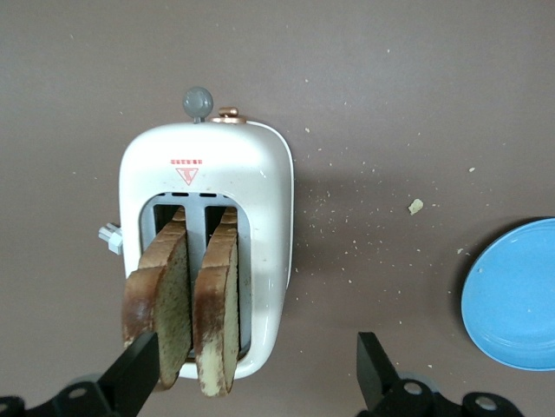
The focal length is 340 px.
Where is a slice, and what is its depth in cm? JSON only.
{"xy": [217, 300], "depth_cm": 20.2}
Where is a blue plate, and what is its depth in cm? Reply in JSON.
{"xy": [509, 286], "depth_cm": 41.3}
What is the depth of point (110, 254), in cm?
45.3
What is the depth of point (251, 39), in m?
0.375
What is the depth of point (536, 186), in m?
0.387
